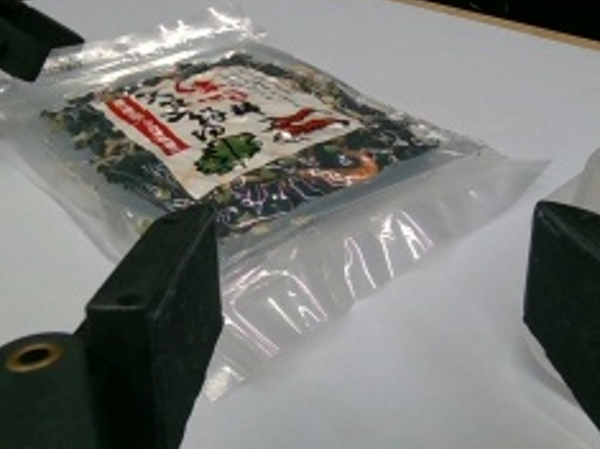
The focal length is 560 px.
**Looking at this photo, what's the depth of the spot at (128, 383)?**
The spot at (128, 383) appears at a camera distance of 7.0 cm.

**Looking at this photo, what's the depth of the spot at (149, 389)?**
The spot at (149, 389) appears at a camera distance of 7.0 cm.

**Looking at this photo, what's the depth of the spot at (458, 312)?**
The spot at (458, 312) appears at a camera distance of 20.1 cm.

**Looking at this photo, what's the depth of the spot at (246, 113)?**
The spot at (246, 113) appears at a camera distance of 28.8 cm.

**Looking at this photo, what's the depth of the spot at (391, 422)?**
The spot at (391, 422) appears at a camera distance of 16.9 cm.

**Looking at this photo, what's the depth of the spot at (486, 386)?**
The spot at (486, 386) appears at a camera distance of 17.7 cm.

